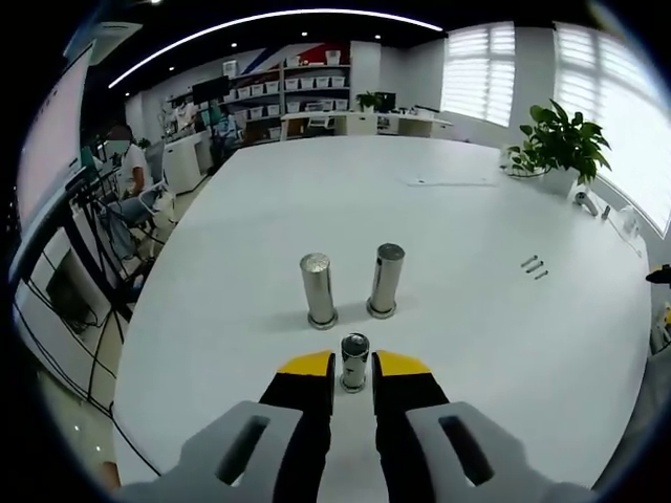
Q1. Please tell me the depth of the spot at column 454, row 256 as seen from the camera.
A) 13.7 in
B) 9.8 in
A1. B) 9.8 in

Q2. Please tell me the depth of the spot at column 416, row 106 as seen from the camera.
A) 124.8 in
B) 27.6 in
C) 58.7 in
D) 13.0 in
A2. A) 124.8 in

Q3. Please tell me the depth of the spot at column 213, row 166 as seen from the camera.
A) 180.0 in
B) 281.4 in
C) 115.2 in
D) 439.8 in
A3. C) 115.2 in

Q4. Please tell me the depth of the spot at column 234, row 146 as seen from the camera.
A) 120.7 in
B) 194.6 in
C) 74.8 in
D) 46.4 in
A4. A) 120.7 in

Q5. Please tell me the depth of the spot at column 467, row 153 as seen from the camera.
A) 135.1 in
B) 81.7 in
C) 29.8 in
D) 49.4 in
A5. C) 29.8 in

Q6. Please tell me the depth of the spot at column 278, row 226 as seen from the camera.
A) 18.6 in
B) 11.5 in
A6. B) 11.5 in

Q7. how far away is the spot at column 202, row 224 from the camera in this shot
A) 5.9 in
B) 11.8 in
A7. B) 11.8 in

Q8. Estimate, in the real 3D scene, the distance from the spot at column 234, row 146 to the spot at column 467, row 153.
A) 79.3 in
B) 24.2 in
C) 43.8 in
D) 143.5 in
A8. D) 143.5 in

